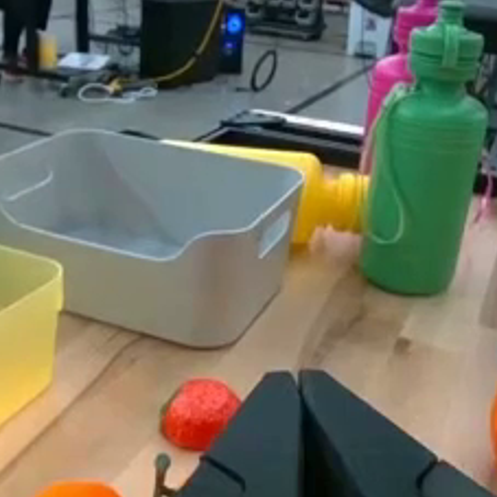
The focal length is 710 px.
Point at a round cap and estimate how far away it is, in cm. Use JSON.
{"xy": [443, 51], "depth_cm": 44.3}
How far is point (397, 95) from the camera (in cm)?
47.1
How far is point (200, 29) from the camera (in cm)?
481.3
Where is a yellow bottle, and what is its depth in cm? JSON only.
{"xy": [331, 193], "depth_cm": 55.4}
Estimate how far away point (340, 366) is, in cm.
42.3
